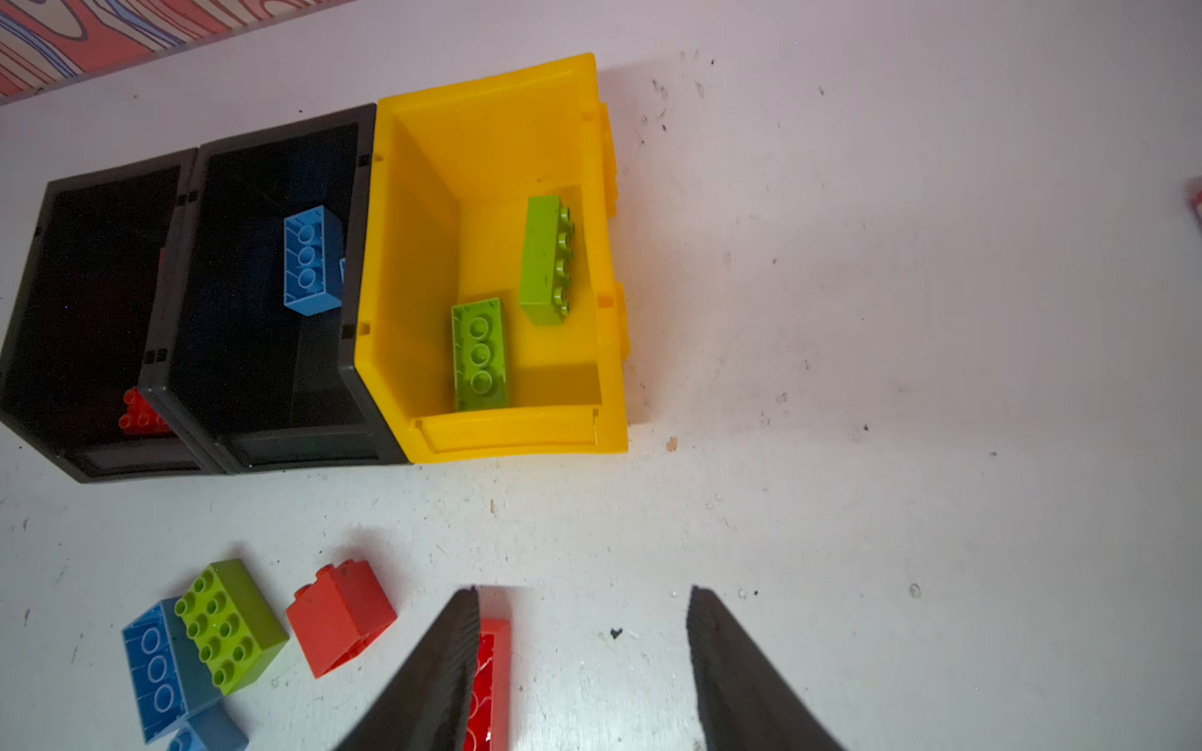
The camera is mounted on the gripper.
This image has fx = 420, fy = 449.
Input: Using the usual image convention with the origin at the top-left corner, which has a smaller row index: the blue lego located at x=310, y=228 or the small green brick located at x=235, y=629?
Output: the blue lego
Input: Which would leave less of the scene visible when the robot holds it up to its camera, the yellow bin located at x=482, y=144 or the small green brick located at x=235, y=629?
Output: the yellow bin
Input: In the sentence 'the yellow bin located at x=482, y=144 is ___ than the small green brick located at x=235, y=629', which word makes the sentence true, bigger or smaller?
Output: bigger
